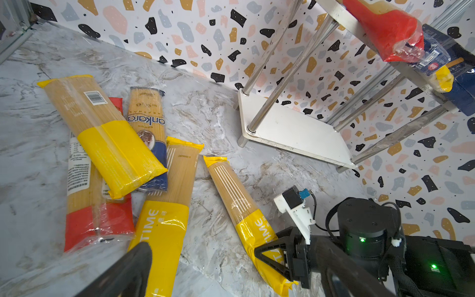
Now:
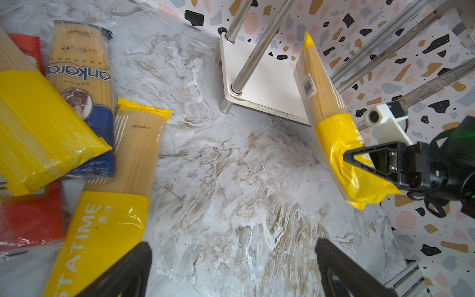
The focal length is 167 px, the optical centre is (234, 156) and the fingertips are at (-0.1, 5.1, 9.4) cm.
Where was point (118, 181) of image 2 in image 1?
[169, 194]
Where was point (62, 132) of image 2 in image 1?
[141, 159]
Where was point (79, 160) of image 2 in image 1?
[149, 177]
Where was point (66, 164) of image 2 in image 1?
[143, 179]
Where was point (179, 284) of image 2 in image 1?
[209, 280]
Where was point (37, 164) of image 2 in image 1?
[128, 178]
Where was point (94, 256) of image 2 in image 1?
[155, 245]
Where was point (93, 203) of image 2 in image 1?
[153, 208]
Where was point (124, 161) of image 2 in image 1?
[173, 180]
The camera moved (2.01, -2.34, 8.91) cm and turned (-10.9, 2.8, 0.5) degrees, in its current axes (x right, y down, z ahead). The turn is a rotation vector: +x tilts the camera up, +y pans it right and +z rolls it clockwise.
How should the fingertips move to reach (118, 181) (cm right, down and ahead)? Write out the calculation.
In image 1: (169, 194)
Lens distortion: small
Without the rotation = (169, 194) rotated by (10.9, -2.8, -0.5) degrees = (161, 163)
Shift in x = 161 - 118 = 43 px
Pixels from centre = 161 - 234 = -73 px
Depth = (focal length · move right - pixels from centre · move ahead) / shift = (167 · 2.01 - (-73) · 8.91) / 43 = (335.67 - (-650.43)) / 43 = 986.1 / 43 = 22.9 cm
Right of the camera = (x - centre x) · depth / focal length = (118 - 234) · 22.9 / 167 = -15.9 cm
Down from the camera = (y - centre y) · depth / focal length = (181 - 156) · 22.9 / 167 = 3.4 cm
Offset = (right, down, depth) - fingertips = (-15.9, 3.4, 22.9) - (-0.1, 5.1, 9.4) = (-15.8, -1.7, 13.5) cm
Between the fingers? no
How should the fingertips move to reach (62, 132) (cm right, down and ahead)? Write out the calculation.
In image 1: (141, 159)
Lens distortion: small
Without the rotation = (141, 159) rotated by (10.9, -2.8, -0.5) degrees = (128, 127)
Shift in x = 128 - 62 = 66 px
Pixels from centre = 128 - 234 = -106 px
Depth = (focal length · move right - pixels from centre · move ahead) / shift = (167 · 2.01 - (-106) · 8.91) / 66 = (335.67 - (-944.46)) / 66 = 1280.13 / 66 = 19.4 cm
Right of the camera ≈ -20.1 cm
Down from the camera ≈ -2.6 cm
Offset = (right, down, depth) - fingertips = (-20.1, -2.6, 19.4) - (-0.1, 5.1, 9.4) = (-20.0, -7.7, 10.0) cm
Between the fingers? no
